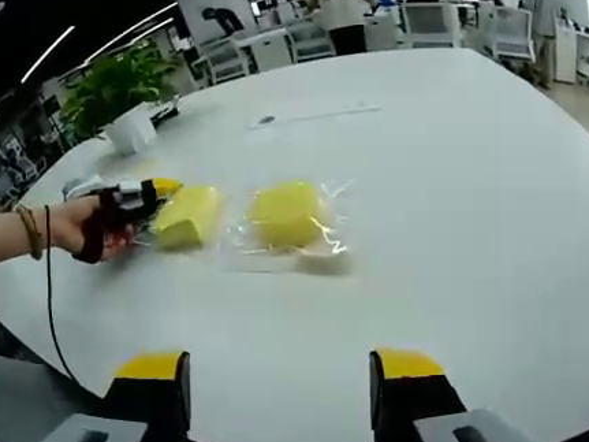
Prompt: So how much further back is the potted plant at <119, 91> than the yellow block at <189, 216>, then?
Response: About 0.280 m

Prompt: So how much further back is pixel <257, 30> than the flat paper strip at <310, 114>, then?
Response: About 4.150 m

Prompt: So how much further back is pixel <137, 166> than the table at <495, 178>, then?
Response: About 0.370 m

Prompt: So how much further back is pixel <189, 233> than pixel <213, 381>, then?
Response: About 0.133 m

Prompt: So how much further back is pixel <187, 184> than pixel <115, 325>, then?
Response: About 0.211 m

